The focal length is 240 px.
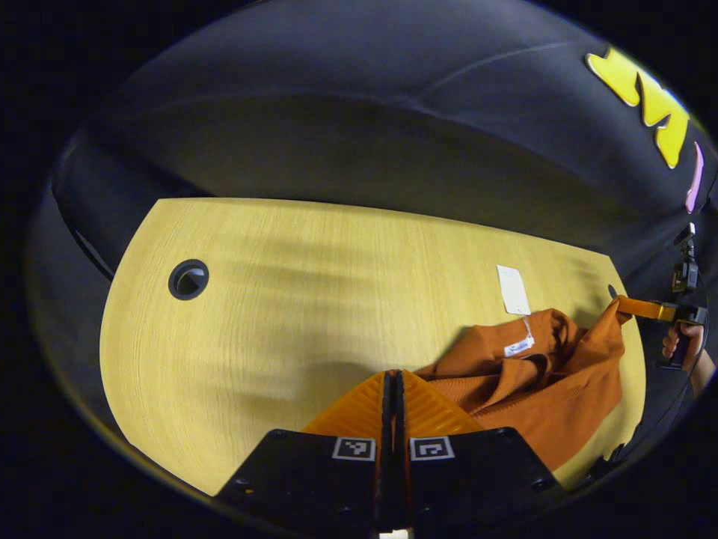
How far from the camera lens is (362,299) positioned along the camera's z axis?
245 millimetres

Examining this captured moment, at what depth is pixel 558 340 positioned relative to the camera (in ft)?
0.76

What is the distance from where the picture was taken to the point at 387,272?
10.57 inches

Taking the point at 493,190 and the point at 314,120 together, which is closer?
the point at 314,120

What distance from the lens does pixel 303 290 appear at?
239mm

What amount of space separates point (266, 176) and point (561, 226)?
0.50 metres

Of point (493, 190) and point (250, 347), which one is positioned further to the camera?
point (493, 190)

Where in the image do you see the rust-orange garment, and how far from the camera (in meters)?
[556,404], 0.158 meters

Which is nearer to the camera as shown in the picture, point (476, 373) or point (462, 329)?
point (476, 373)

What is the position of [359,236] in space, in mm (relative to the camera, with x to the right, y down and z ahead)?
(0, -46, 293)

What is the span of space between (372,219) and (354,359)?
20.2 centimetres

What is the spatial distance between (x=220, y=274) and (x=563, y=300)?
1.645 ft

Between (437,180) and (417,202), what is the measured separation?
53mm

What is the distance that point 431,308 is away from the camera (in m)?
0.25

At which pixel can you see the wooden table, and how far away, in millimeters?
[280,329], 212 millimeters

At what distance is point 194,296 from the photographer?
8.58 inches

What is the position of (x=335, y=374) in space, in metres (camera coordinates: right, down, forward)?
(-0.024, 0.107, 0.198)

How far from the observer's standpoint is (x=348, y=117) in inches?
7.19

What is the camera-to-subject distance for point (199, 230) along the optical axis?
264mm
